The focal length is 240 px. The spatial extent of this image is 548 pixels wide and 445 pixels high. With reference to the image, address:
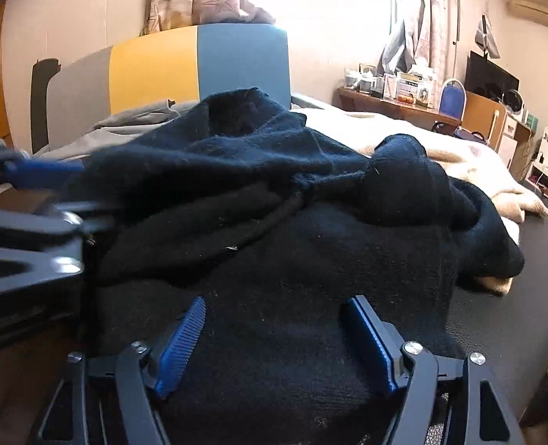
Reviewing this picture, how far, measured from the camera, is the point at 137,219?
0.125 meters

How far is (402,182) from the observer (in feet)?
0.446

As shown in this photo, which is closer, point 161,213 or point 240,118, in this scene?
point 161,213

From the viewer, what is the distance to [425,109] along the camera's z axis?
2.961 ft

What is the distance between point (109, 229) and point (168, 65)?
0.949 m

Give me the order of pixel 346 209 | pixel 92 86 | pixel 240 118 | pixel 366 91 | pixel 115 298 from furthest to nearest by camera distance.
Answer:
pixel 366 91 → pixel 92 86 → pixel 240 118 → pixel 346 209 → pixel 115 298

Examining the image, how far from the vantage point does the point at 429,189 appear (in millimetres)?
131

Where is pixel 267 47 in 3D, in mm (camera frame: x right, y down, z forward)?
(-26, -734, 823)

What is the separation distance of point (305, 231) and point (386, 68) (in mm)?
1487

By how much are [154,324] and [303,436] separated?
8.1 cm

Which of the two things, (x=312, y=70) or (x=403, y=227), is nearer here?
(x=403, y=227)

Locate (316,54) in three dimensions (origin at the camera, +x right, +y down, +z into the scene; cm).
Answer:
(23.1, -91.9, 107.6)

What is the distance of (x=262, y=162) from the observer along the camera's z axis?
14.1 centimetres

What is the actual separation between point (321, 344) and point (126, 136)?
810mm

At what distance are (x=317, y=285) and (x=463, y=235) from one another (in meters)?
0.113

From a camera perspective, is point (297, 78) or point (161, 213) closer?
point (161, 213)

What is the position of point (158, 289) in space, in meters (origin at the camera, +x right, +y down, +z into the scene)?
(-0.061, 0.034, 0.113)

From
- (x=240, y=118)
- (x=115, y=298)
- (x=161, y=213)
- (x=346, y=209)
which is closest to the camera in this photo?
(x=115, y=298)

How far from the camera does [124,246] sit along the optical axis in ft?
0.380

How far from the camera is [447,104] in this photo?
1201 millimetres

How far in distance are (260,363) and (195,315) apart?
0.034 metres

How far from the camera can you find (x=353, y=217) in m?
0.145

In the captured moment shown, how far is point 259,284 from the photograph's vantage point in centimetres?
11.9
